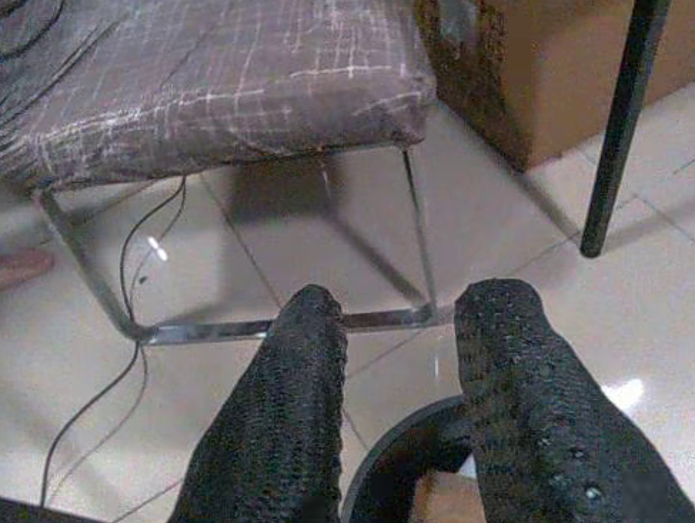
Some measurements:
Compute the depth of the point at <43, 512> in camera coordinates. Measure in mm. It's about 495 millimetres away.
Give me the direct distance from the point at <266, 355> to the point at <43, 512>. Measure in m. Roughly 0.525 metres.
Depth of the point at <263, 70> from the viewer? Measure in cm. Approximately 49.6 centimetres.
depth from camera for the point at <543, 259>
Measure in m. It's roughly 0.806 metres from the lens.
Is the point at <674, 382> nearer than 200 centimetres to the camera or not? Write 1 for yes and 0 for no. 1
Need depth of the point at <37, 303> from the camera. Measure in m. Estimated at 0.937 metres.
